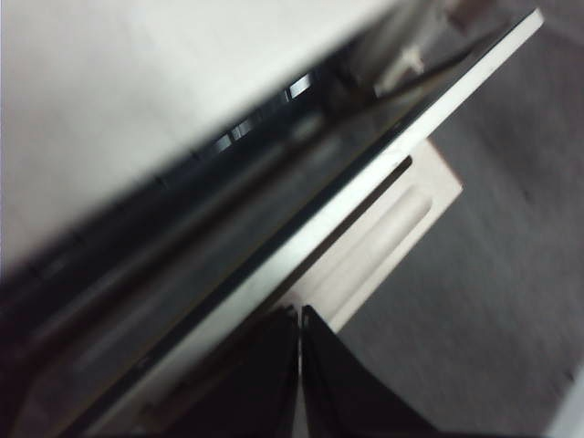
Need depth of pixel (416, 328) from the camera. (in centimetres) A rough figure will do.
32 cm
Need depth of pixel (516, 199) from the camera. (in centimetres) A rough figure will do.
38 cm
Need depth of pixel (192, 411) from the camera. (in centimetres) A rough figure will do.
7 cm
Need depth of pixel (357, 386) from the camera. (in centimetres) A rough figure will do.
8 cm
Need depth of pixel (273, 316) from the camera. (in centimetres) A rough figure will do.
11 cm
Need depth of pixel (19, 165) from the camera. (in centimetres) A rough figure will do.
12 cm
